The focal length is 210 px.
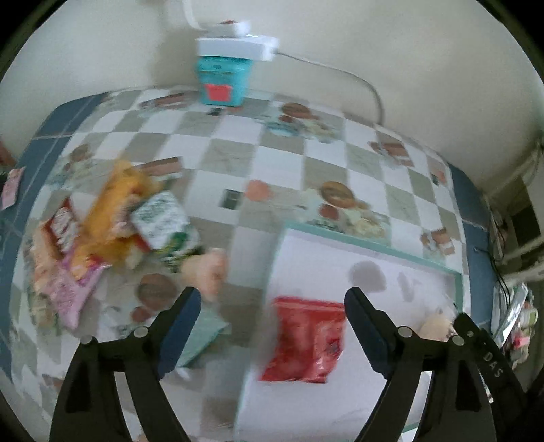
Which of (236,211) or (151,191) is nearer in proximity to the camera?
(151,191)

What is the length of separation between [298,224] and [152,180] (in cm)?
18.7

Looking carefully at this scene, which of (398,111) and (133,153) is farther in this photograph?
(398,111)

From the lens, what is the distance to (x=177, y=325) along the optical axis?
0.077 m

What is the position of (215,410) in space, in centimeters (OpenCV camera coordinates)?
(-5.6, 17.8, 15.0)

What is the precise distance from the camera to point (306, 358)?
0.495 feet

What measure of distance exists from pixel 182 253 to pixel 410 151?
0.430 m

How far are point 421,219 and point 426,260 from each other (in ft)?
0.297

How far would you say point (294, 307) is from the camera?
6.54 inches

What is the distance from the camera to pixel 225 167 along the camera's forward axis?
25.0 centimetres

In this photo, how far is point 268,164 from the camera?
0.858ft

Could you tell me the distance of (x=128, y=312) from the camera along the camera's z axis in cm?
17.2

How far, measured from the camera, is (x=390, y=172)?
0.977 ft

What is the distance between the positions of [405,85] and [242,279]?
1.373ft

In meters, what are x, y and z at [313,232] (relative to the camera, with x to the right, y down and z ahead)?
(0.043, -0.001, 0.210)

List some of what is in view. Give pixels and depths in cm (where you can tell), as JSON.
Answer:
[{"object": "white tray", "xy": [371, 245], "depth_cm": 21.4}, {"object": "red snack packet", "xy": [306, 340], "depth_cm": 15.4}, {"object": "white power strip", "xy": [232, 49]}, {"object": "pink wrapped bun", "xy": [207, 272], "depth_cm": 16.9}]

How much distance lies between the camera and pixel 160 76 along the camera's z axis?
287 millimetres

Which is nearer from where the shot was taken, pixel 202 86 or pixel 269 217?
pixel 269 217
